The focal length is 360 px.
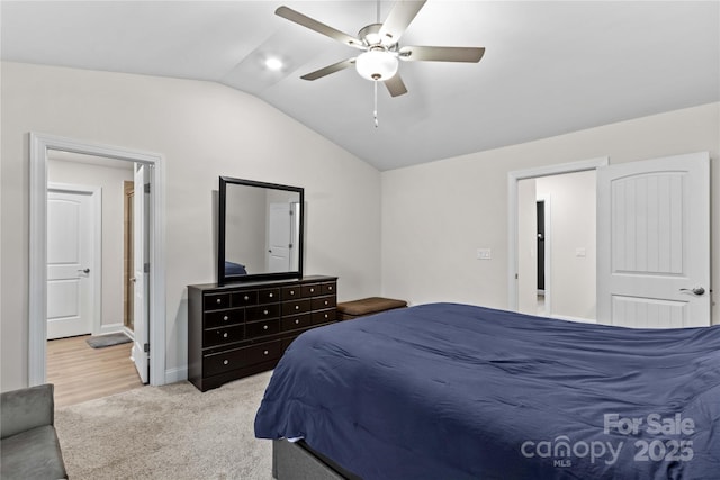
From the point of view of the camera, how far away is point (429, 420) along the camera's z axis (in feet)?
3.85

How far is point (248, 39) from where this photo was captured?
2807mm

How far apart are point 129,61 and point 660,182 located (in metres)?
4.49

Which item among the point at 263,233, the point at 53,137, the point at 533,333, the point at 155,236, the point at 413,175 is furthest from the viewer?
the point at 413,175

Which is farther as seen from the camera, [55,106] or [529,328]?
[55,106]

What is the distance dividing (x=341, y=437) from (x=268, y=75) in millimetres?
3257

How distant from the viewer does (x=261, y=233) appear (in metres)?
3.90

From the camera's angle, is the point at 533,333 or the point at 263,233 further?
the point at 263,233

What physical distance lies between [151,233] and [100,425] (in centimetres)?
158

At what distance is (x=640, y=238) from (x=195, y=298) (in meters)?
3.98

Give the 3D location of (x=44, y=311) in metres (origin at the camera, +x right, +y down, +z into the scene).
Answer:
(-2.45, 0.56, 2.76)

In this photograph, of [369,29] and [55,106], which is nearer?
[369,29]

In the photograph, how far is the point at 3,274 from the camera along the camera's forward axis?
2.59 m

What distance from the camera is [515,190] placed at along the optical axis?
157 inches

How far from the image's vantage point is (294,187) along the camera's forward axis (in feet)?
13.9

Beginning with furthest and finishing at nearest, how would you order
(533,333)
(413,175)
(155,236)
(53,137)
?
(413,175), (155,236), (53,137), (533,333)

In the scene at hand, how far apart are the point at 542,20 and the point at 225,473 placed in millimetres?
3446

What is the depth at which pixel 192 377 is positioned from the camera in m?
3.32

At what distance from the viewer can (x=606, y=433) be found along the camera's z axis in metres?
0.95

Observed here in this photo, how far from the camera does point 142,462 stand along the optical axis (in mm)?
2129

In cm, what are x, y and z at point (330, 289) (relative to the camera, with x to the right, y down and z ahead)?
(-35, 58, 415)

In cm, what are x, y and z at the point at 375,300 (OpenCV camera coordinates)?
(21, 85, 494)

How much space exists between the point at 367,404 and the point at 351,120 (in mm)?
3429
